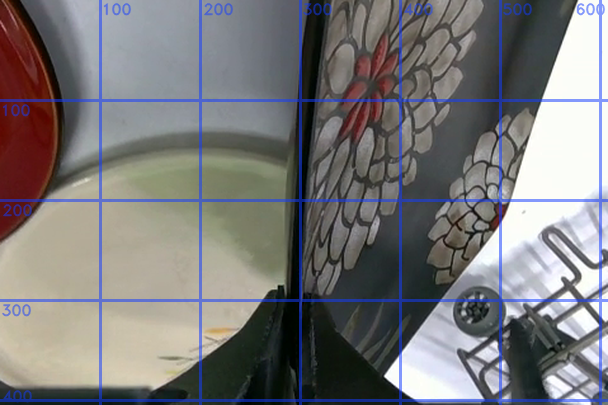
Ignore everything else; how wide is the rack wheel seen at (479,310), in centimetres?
3.5 cm

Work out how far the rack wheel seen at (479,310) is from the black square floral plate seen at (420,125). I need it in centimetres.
18.6 cm

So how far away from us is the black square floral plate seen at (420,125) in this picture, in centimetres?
19.1 cm

